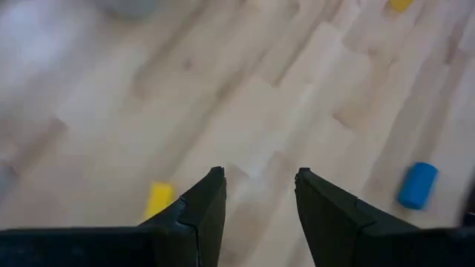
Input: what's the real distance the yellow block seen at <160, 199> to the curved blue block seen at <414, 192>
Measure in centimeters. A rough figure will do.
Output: 33 centimeters
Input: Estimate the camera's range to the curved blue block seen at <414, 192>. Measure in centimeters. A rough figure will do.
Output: 31 centimeters
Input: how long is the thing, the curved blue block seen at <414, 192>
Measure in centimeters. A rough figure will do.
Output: 7 centimeters
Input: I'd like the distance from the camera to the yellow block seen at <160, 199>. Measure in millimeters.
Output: 283 millimeters
